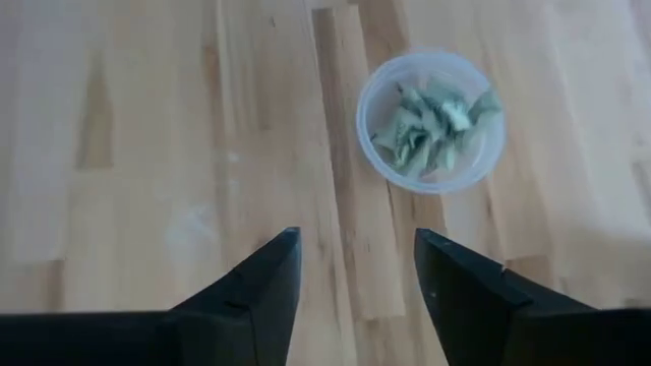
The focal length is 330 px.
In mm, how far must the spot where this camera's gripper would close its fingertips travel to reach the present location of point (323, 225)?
164

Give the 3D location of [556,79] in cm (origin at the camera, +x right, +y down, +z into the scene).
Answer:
(21.2, -9.7, 30.4)

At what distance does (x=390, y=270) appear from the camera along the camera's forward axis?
0.875 feet

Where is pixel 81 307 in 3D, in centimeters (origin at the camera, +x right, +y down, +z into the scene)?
(-19.2, 9.6, 25.4)

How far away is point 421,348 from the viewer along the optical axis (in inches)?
10.08

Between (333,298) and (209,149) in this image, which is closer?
(333,298)

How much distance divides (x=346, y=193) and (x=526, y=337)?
22.4cm

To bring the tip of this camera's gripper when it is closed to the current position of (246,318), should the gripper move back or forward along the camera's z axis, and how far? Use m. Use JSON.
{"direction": "back", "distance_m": 0.051}

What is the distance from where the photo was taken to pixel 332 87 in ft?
0.972

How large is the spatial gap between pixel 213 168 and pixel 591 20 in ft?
1.256

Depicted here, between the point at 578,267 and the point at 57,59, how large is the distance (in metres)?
0.487

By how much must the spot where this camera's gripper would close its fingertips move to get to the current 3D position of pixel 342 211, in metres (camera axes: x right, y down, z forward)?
(0.000, 0.004, 0.165)

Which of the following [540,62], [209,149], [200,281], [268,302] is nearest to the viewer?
[268,302]

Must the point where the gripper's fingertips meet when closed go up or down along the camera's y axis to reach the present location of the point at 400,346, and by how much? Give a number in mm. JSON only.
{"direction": "down", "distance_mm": 108}

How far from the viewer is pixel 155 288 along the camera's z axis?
0.259 metres

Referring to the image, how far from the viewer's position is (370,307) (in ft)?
0.856

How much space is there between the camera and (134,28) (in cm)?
30.2

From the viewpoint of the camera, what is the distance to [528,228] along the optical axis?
0.276 m

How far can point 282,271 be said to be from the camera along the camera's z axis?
80 mm

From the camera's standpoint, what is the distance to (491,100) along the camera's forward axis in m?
0.237

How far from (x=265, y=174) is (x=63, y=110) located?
0.612ft

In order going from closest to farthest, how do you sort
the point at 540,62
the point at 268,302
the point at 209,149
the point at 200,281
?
the point at 268,302 < the point at 200,281 < the point at 209,149 < the point at 540,62

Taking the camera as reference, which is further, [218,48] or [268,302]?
[218,48]

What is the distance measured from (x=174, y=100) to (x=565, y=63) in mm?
361

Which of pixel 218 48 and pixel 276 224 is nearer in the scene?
pixel 276 224

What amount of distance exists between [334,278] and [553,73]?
275 millimetres

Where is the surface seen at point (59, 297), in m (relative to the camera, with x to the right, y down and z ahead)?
(-0.211, 0.088, 0.255)
